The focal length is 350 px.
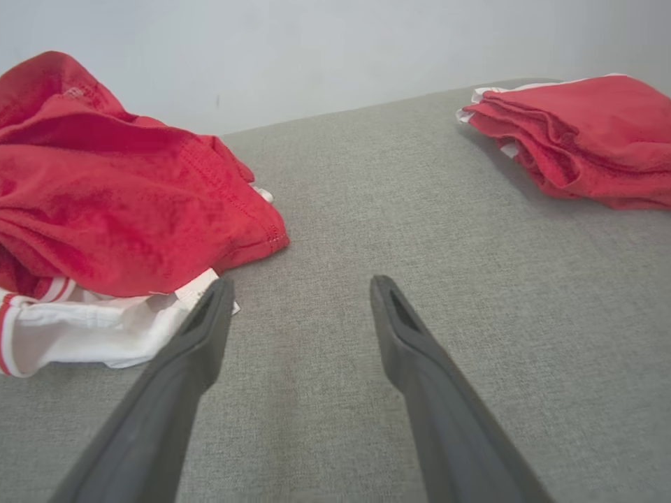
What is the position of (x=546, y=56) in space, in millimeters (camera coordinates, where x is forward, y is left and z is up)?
(553, -325, 301)

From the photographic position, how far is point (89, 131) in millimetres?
188

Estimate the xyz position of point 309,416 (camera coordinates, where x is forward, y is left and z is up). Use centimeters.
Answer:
(15.7, 1.2, -7.9)

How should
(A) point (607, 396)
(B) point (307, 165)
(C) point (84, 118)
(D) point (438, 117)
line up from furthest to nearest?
(D) point (438, 117), (B) point (307, 165), (C) point (84, 118), (A) point (607, 396)

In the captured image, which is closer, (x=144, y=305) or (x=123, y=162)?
(x=144, y=305)

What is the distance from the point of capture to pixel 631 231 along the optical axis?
21.4 cm

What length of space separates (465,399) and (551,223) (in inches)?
7.83

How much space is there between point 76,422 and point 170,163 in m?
0.158

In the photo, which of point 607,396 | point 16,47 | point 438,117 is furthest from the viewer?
point 16,47

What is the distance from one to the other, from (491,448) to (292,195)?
0.794 ft

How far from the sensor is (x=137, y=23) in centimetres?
47.5

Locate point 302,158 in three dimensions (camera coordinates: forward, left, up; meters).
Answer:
(0.326, 0.031, 0.088)

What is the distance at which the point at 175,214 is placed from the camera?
194 mm

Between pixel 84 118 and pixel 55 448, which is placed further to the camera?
pixel 84 118

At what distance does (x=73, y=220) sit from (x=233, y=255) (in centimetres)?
8.5

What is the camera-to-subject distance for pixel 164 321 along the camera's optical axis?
175 millimetres

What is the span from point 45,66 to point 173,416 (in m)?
0.272

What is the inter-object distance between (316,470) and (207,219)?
147mm

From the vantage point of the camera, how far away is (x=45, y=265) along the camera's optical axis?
166mm

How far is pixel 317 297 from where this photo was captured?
7.90 inches

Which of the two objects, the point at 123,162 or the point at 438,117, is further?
the point at 438,117

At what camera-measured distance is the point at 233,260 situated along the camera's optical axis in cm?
21.2

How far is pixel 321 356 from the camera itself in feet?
0.576
